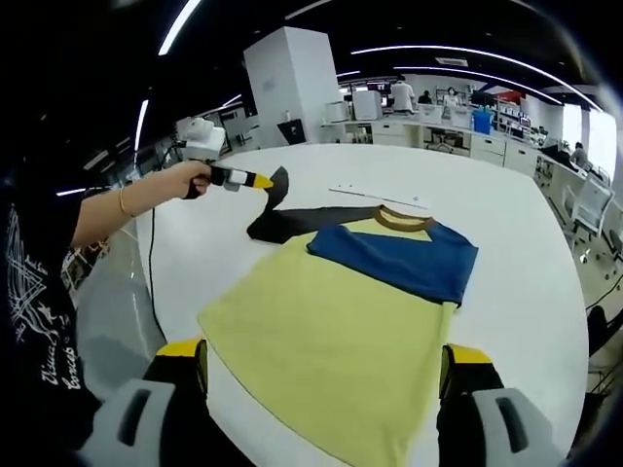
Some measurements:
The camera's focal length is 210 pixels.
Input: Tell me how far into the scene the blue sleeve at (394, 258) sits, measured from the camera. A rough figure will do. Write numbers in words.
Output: Thirty-three centimetres.
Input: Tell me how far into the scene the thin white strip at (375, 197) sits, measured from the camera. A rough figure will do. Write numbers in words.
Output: Fifty-two centimetres.
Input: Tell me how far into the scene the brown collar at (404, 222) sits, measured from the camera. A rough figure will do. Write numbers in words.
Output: Forty centimetres.
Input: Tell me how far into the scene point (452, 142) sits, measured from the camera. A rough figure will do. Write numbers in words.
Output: Three hundred thirty-six centimetres.
